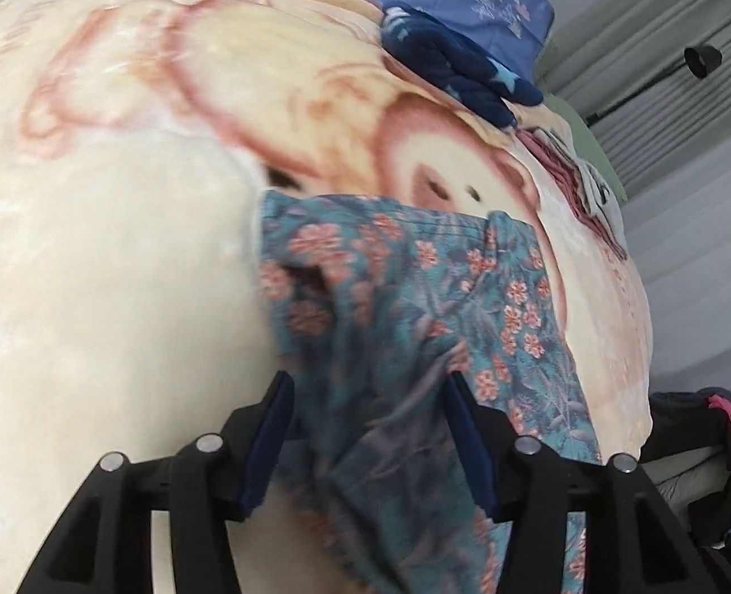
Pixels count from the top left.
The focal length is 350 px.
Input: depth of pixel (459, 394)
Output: I'd estimate 106mm.
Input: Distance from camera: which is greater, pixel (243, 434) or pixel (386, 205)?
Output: I'd go with pixel (386, 205).
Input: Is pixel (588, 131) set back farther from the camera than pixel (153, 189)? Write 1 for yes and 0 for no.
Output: 1
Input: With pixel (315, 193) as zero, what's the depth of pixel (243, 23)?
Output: Pixel (243, 23) is 34mm farther back.
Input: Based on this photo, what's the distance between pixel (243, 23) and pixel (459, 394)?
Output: It comes to 323mm.
